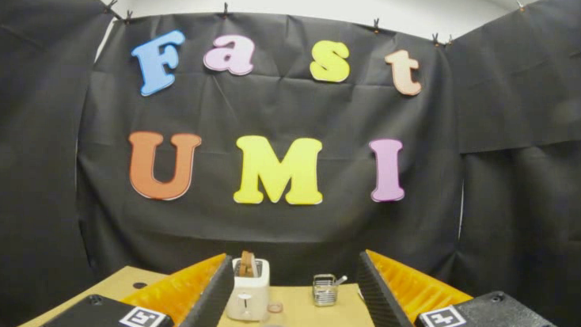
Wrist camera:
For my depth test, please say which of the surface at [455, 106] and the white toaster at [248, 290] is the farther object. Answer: The surface at [455, 106].
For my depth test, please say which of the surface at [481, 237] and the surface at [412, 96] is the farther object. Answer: The surface at [412, 96].
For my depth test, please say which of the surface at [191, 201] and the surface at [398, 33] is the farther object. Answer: The surface at [398, 33].
